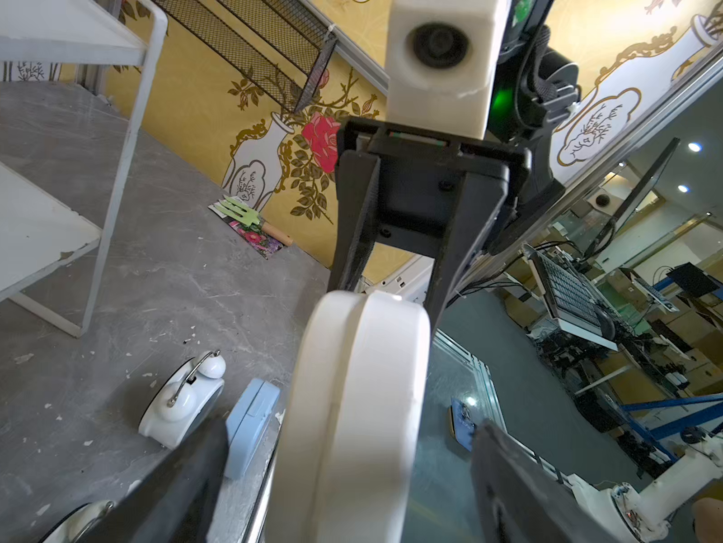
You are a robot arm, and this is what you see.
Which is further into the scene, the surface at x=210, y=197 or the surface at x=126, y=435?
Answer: surface at x=210, y=197
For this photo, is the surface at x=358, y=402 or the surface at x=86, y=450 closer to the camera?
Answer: surface at x=358, y=402
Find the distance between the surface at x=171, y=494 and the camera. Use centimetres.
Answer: 6.4
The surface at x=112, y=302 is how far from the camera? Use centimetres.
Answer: 39.8
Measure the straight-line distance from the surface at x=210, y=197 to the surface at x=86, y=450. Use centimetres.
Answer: 50.4
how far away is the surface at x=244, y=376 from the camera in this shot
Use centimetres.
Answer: 45.6
